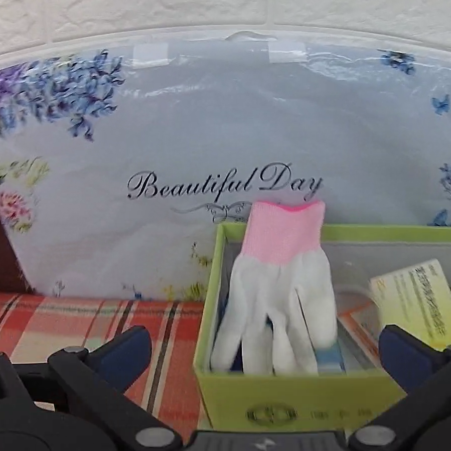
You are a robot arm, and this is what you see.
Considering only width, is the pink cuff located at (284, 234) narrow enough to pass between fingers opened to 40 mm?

No.

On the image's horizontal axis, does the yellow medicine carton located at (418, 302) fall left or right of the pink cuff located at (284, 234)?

right

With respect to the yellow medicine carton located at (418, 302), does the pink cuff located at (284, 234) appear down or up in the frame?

up

